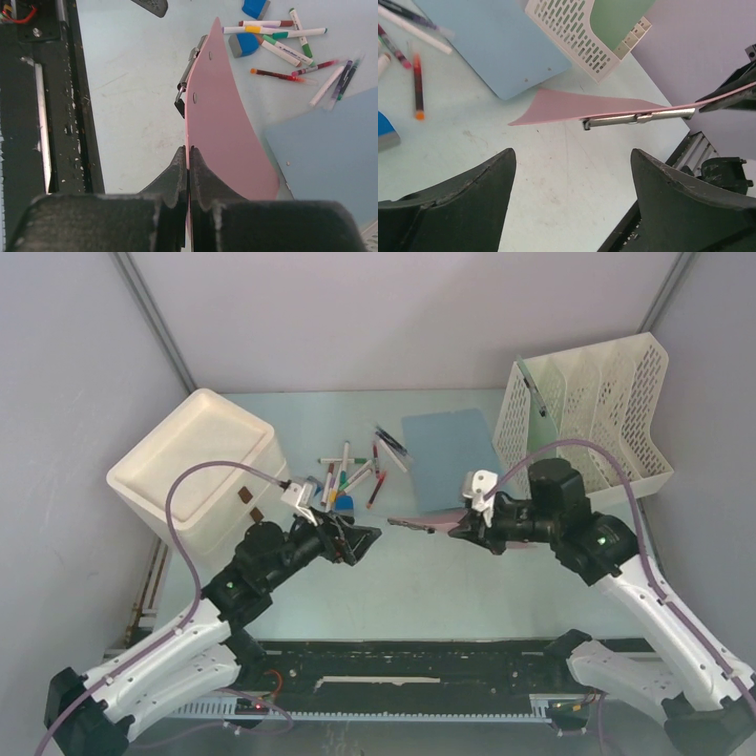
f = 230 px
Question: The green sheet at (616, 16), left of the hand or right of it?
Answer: Horizontally, the green sheet at (616, 16) is offset from the gripper to the right.

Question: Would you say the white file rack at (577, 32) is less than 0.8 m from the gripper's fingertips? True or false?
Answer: true

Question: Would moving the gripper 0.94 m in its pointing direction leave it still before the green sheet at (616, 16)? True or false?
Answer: false

